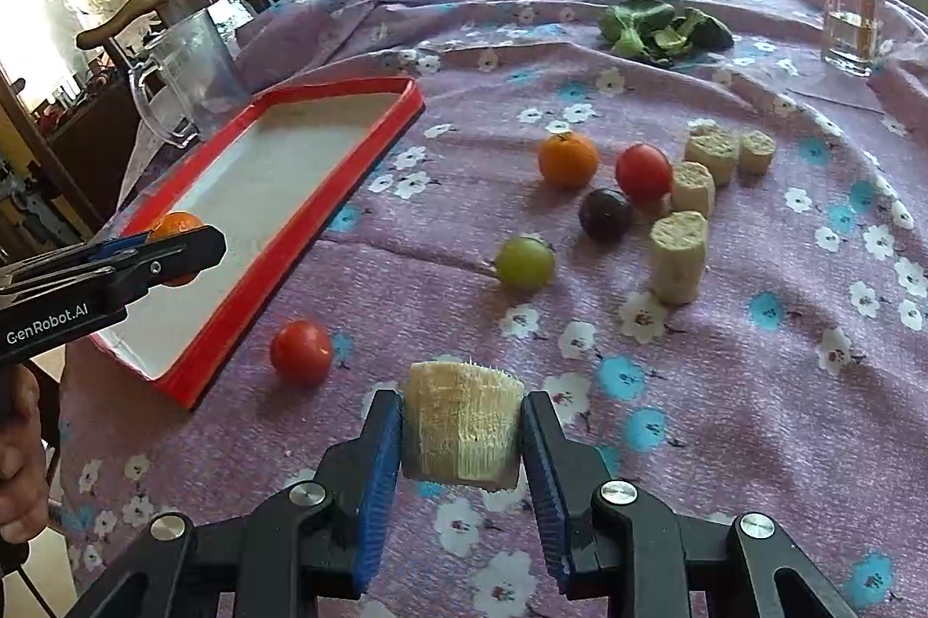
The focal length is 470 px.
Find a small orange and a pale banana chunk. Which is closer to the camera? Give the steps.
Small orange: pixel (567, 157), depth ~ 25.7 cm
Pale banana chunk: pixel (460, 410), depth ~ 11.0 cm
Depths: 11.0 < 25.7
Answer: pale banana chunk
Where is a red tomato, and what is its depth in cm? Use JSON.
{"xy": [302, 355], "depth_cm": 21.4}
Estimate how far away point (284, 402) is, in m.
0.23
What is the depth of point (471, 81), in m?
0.40
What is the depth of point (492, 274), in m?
0.25
